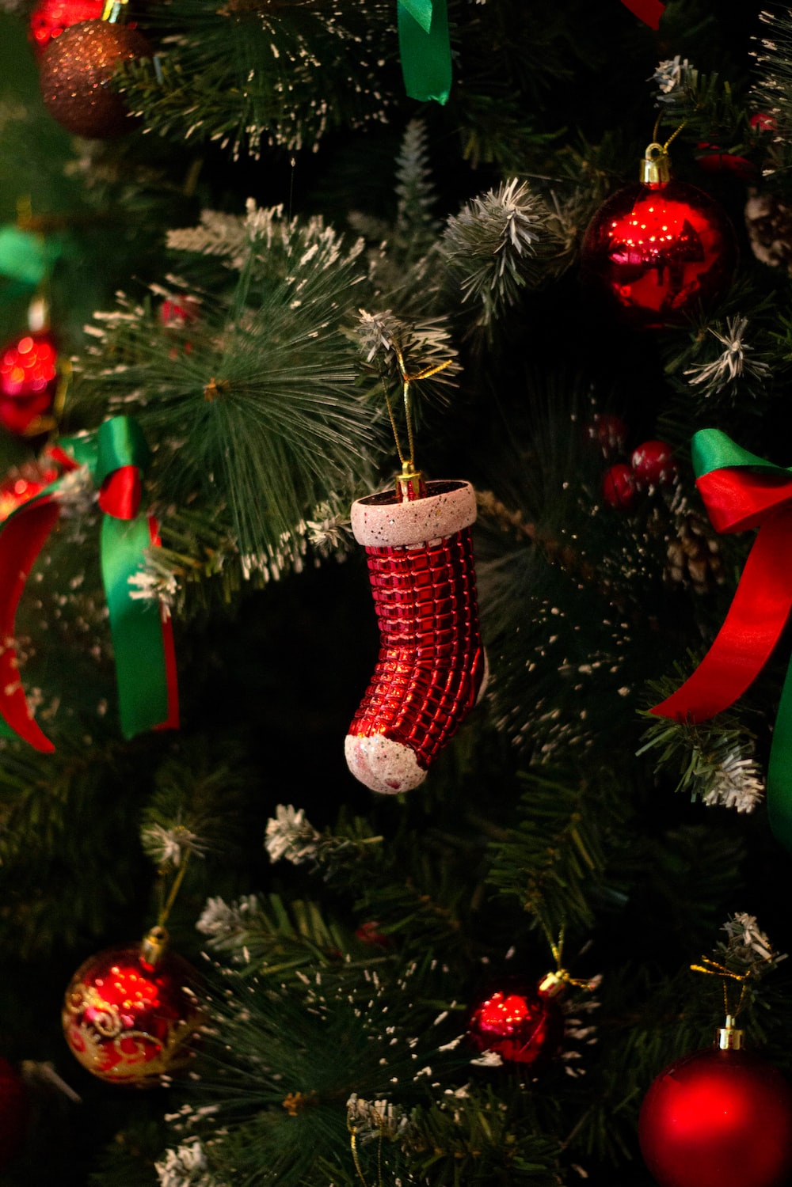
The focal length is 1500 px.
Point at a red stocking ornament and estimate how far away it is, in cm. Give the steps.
Location: (416, 631)
Opposite edges: (401, 790), (430, 482)
Span in pixels = √((430 - 401)² + (790 - 482)²) = 309 px
True span ≈ 11.9 cm
Depth = focal length · true span / span in pixels = 1500 · 11.9 / 309 = 57.8 cm
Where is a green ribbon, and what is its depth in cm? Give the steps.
Location: (135, 627)
Opposite edges: (120, 520), (146, 729)
Span in pixels = √((146 - 120)² + (729 - 520)²) = 211 px
True span ≈ 9.3 cm
Depth = focal length · true span / span in pixels = 1500 · 9.3 / 211 = 66.1 cm
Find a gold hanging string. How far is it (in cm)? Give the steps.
Location: (409, 401)
Opposite edges: (400, 348), (401, 464)
Span in pixels = √((401 - 400)² + (464 - 348)²) = 116 px
True span ≈ 4.4 cm
Depth = focal length · true span / span in pixels = 1500 · 4.4 / 116 = 56.9 cm
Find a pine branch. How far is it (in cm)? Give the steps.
Location: (249, 388)
Opposite edges: (245, 570), (263, 218)
Span in pixels = √((263 - 245)² + (570 - 218)²) = 352 px
True span ≈ 14.9 cm
Depth = focal length · true span / span in pixels = 1500 · 14.9 / 352 = 63.5 cm
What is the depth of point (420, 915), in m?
0.66
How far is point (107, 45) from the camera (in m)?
0.67
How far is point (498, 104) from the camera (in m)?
0.65
